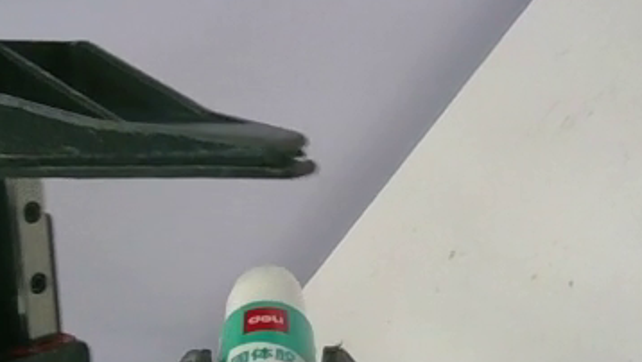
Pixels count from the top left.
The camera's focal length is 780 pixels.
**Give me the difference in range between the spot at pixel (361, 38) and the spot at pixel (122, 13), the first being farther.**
124mm

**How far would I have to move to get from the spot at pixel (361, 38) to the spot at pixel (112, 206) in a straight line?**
325mm

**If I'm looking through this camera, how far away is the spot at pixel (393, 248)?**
782mm

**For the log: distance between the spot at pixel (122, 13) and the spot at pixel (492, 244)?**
405mm

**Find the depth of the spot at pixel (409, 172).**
848mm

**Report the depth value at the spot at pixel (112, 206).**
772mm

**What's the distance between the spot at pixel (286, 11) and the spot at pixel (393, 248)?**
268mm

